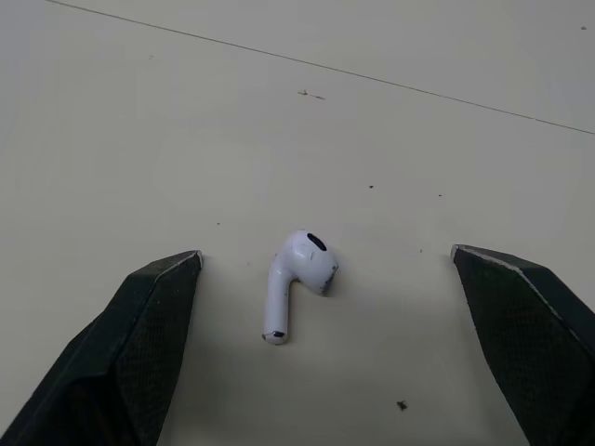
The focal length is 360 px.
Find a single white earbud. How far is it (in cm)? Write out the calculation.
Pixel: (300, 256)
Edge pixels: (264, 323), (324, 243)
Size in the image = √((324 − 264)² + (323 − 243)²) = 100 px
Physical size ≈ 2.9 cm
Depth = focal length × physical size / size in the image = 360 × 2.9 / 100 = 10.4 cm
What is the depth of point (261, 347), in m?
0.10
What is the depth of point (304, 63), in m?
0.17
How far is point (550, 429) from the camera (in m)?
0.06
